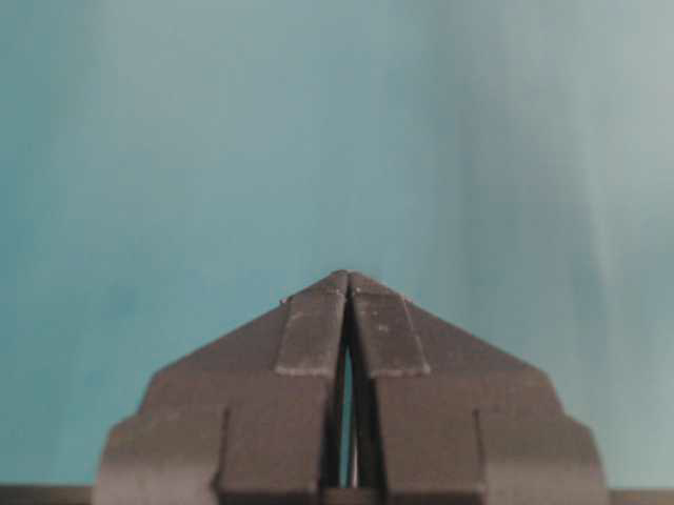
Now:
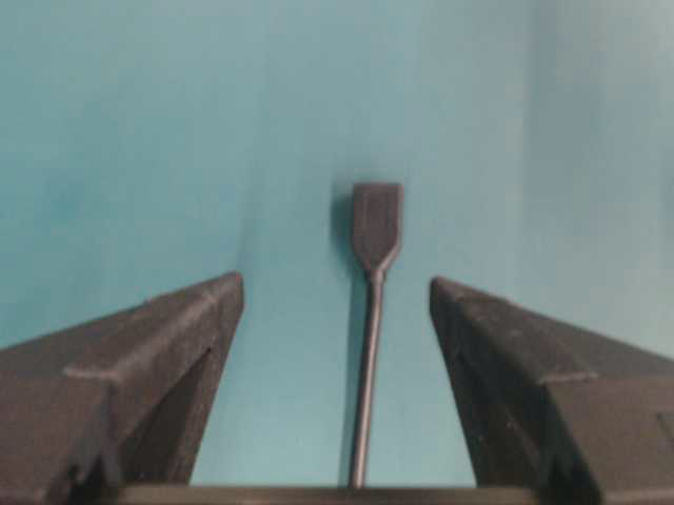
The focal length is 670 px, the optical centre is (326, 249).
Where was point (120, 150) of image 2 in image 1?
[164, 257]
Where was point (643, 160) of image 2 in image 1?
[556, 251]
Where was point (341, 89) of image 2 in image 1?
[327, 209]
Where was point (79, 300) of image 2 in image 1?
[131, 367]
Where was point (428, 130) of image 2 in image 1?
[392, 236]
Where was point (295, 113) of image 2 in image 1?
[293, 227]
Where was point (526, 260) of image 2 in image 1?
[473, 327]
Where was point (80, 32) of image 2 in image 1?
[136, 176]
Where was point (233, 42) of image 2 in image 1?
[247, 180]
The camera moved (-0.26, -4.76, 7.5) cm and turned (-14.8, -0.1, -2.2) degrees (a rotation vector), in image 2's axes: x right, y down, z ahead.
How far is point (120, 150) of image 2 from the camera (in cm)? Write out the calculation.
Same point in image 1: (164, 257)
Lens distortion: small
With the camera's turn undone = (164, 257) rotated by (14.8, 0.1, 2.2) degrees = (163, 74)
Parallax in y = 74 − 150 = -76 px
Pixels from centre = 74 − 249 = -175 px
Depth = (focal length × move down − pixels from centre × move ahead) ÷ parallax = (670 × (-4.76) − (-175) × 7.5) ÷ (-76) = (-3189.2 − (-1312.5)) ÷ (-76) = -1876.7 ÷ (-76) = 24.7 cm
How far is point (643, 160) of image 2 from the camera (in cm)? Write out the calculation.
Same point in image 1: (556, 251)
Lens distortion: small
With the camera's turn undone = (556, 251) rotated by (14.8, 0.1, 2.2) degrees = (568, 83)
Parallax in y = 83 − 160 = -77 px
Pixels from centre = 83 − 249 = -166 px
Depth = (focal length × move down − pixels from centre × move ahead) ÷ parallax = (670 × (-4.76) − (-166) × 7.5) ÷ (-77) = (-3189.2 − (-1245)) ÷ (-77) = -1944.2 ÷ (-77) = 25.2 cm
